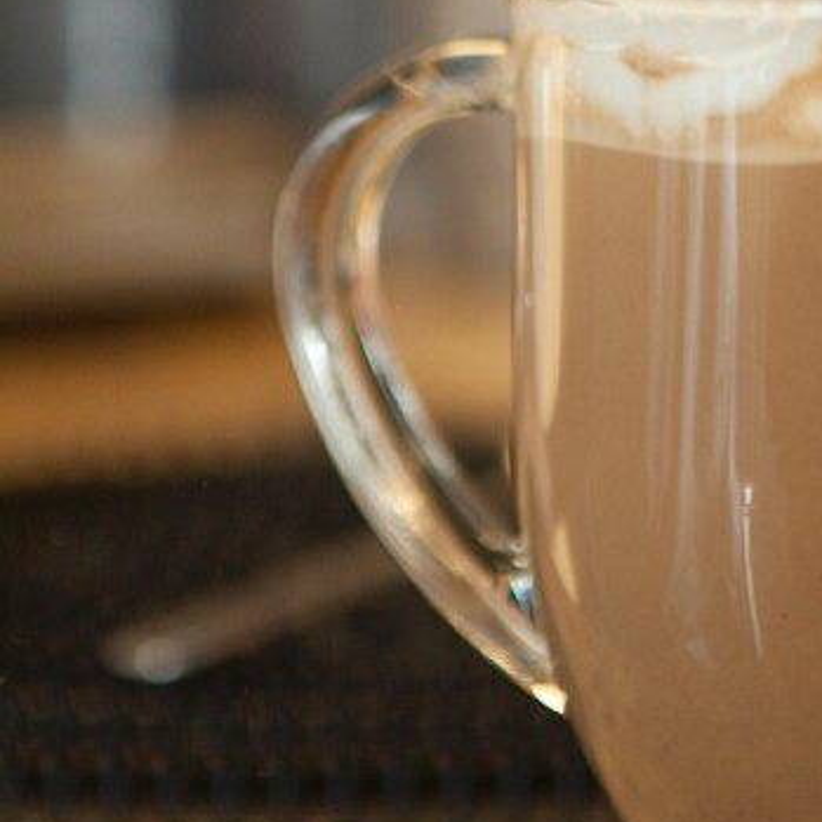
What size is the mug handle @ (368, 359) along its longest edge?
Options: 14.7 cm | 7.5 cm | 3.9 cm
7.5 cm
